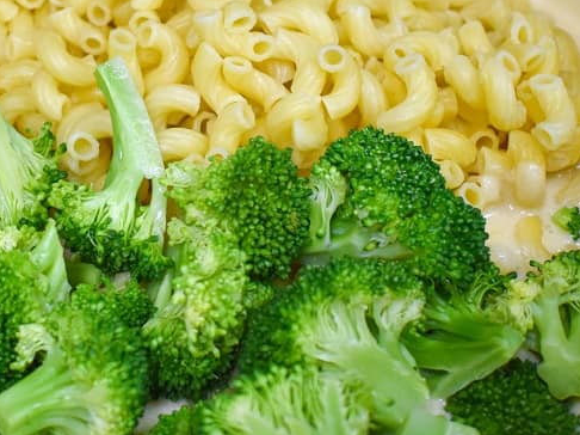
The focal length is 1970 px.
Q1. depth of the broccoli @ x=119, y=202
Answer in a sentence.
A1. I'd estimate 37.6 cm.

